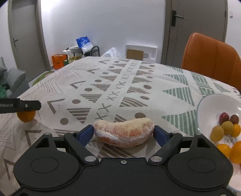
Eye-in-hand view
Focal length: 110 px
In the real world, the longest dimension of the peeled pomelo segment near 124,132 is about 6.9 cm.
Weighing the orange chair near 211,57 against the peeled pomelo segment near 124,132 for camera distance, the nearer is the peeled pomelo segment.
